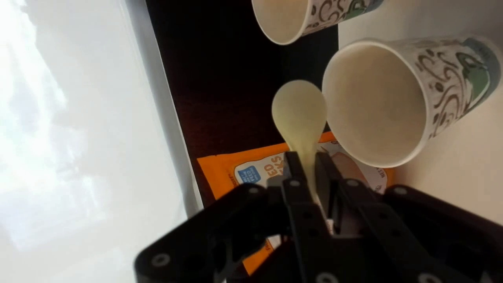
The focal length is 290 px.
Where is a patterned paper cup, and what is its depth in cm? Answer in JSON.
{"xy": [404, 85], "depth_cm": 25.6}
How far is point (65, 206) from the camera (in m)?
0.886
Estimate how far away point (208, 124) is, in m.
0.888
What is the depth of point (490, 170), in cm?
24.6
